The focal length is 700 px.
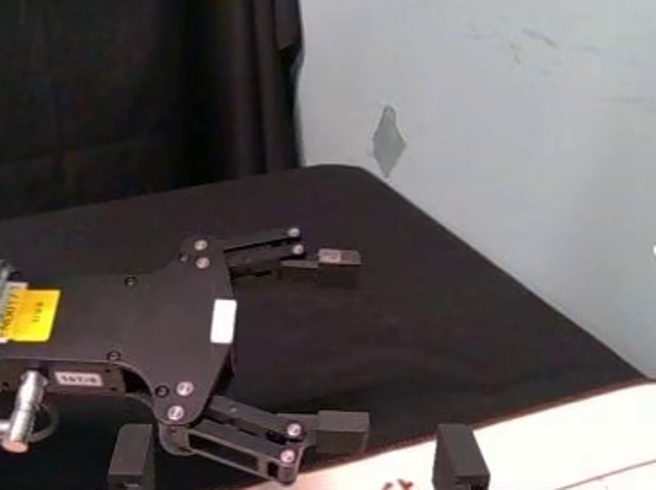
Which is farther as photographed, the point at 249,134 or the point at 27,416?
the point at 249,134

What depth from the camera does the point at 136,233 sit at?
0.668m

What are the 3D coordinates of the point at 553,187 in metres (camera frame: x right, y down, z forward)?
(0.162, -0.042, 0.522)

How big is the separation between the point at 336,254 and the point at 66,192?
64.6 centimetres

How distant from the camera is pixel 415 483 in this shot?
379 millimetres

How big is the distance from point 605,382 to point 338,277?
230 millimetres

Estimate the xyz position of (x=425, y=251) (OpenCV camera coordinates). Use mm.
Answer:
(83, 5, 615)

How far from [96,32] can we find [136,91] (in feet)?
0.281

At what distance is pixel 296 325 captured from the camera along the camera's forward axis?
51.3 cm

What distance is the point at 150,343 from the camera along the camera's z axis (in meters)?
0.266

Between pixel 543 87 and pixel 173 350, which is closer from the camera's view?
pixel 173 350

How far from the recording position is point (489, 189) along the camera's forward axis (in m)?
0.594

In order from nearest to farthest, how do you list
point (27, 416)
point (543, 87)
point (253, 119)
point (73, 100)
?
point (27, 416)
point (543, 87)
point (73, 100)
point (253, 119)

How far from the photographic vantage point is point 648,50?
1.387ft

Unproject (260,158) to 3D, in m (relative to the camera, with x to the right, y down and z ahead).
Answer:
(-0.092, -0.116, 0.933)

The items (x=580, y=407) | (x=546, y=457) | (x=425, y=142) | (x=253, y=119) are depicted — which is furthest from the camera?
(x=253, y=119)

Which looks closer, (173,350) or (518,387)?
(173,350)

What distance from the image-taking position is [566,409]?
42.8cm

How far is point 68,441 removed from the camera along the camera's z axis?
0.407 m

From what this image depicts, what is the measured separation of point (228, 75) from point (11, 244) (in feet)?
1.173

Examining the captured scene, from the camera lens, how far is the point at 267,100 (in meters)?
0.903

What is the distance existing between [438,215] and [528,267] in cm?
13.2

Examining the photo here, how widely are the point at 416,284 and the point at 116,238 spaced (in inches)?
11.43
